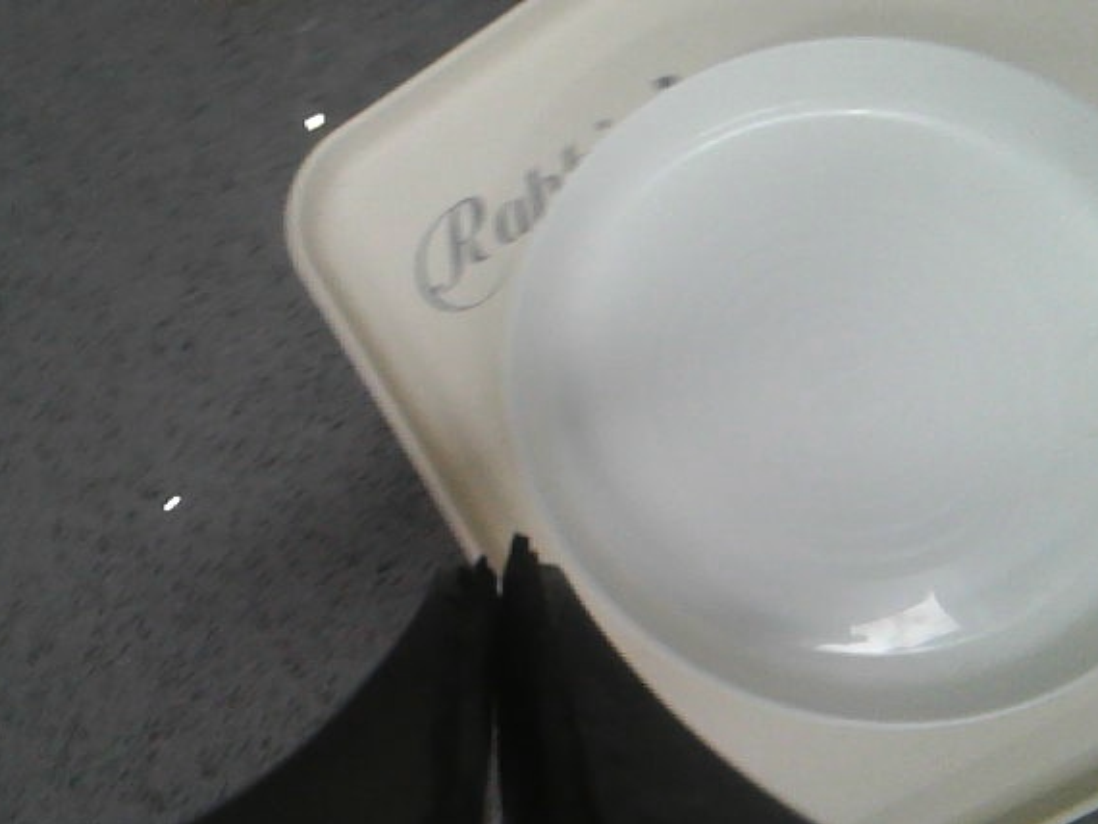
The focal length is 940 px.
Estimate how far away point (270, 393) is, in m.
0.30
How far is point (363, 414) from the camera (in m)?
0.30
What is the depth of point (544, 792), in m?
0.08
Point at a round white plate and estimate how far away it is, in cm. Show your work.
Location: (813, 389)
Edge pixels: (813, 43), (813, 711)
Size in the image = 711 - 43 = 668 px
Actual size: about 17.9 cm
Depth = focal length * actual size / size in the image = 940 * 17.9 / 668 = 25.2 cm
